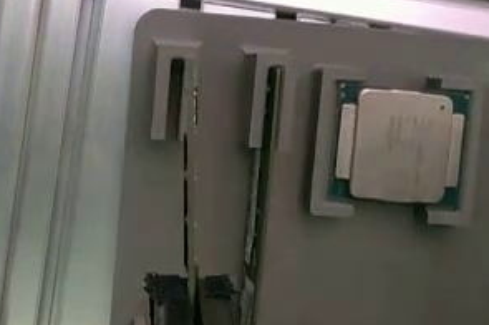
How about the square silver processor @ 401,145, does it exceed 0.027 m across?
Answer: yes
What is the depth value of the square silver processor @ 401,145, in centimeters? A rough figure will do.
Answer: Somewhere near 25 cm.
